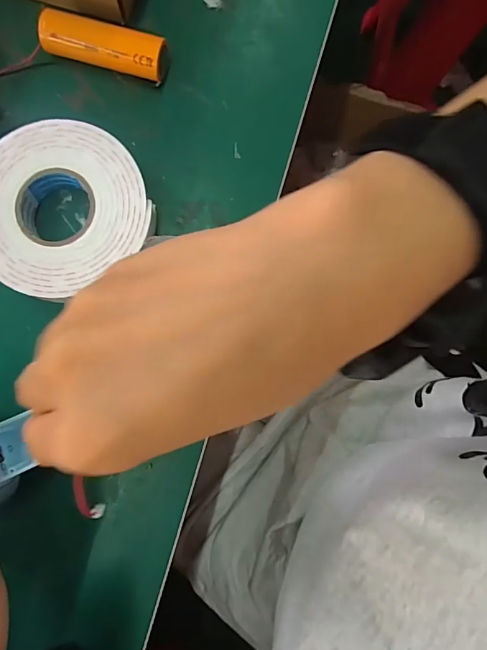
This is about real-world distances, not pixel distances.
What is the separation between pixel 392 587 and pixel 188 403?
139mm

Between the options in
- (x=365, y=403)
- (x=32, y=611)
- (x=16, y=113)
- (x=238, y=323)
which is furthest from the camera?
(x=365, y=403)

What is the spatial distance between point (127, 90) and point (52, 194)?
77 millimetres

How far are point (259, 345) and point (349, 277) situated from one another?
0.093 feet

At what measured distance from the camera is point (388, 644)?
172mm

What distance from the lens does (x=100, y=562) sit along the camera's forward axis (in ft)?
0.73

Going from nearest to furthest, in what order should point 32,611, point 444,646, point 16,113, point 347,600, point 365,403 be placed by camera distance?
point 444,646, point 347,600, point 32,611, point 16,113, point 365,403

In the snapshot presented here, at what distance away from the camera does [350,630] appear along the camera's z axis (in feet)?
0.59

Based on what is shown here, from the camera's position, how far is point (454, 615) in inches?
6.21

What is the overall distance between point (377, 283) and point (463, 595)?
0.413 ft

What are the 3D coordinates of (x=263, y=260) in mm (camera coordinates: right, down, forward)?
(5, -17, 107)

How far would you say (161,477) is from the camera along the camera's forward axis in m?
0.23

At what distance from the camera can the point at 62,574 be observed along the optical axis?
219 mm

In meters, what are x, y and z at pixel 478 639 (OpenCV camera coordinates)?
(0.080, 0.108, 0.151)

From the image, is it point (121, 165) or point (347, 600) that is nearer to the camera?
point (347, 600)

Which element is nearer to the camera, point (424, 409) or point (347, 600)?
point (347, 600)

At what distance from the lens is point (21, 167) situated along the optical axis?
21.7 cm

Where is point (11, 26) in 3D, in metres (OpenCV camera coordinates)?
(-0.143, -0.183, 0.240)

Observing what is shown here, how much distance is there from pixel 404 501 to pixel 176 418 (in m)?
0.13

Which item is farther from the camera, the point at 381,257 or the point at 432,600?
the point at 432,600

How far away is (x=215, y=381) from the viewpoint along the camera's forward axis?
99mm

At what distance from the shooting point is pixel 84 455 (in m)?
0.09

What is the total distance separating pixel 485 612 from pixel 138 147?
0.27 meters
